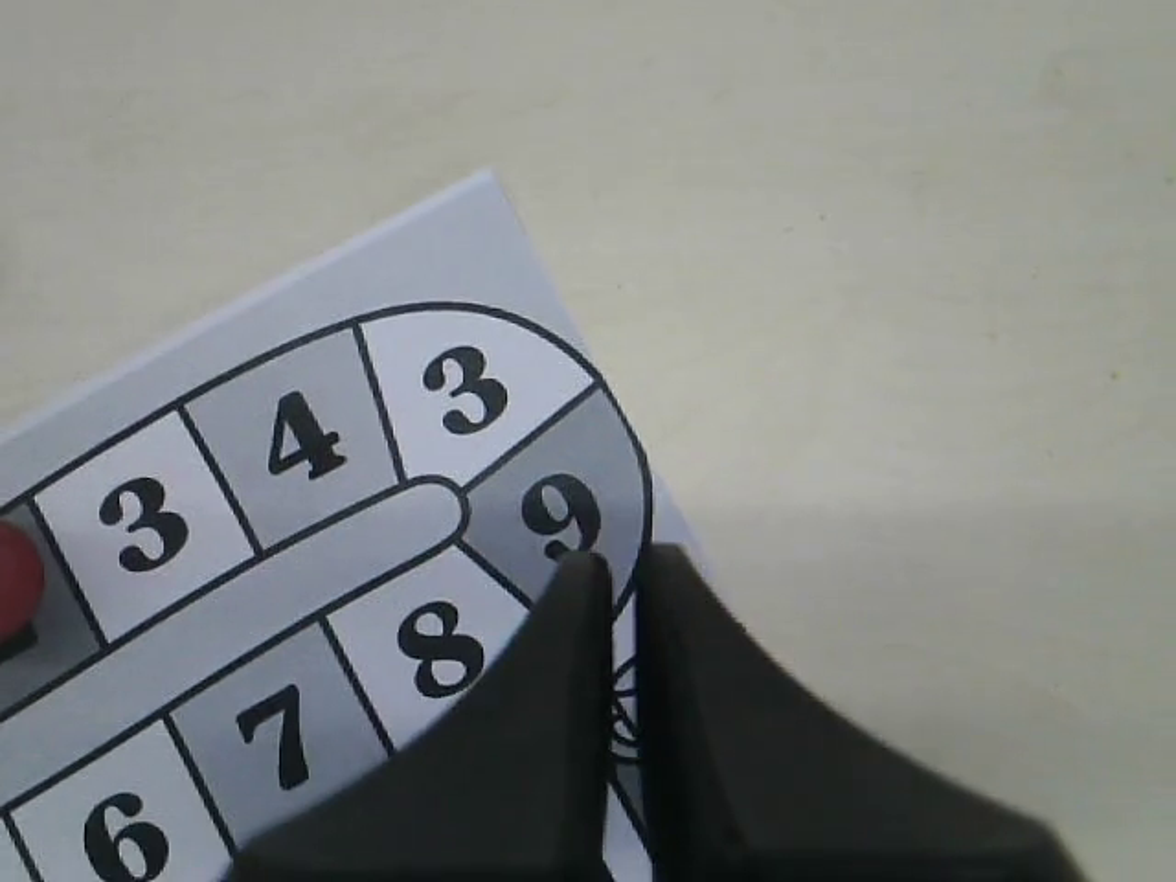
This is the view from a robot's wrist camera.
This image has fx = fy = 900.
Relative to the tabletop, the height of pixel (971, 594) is 0.0 centimetres.
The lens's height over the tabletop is 24.2 centimetres.
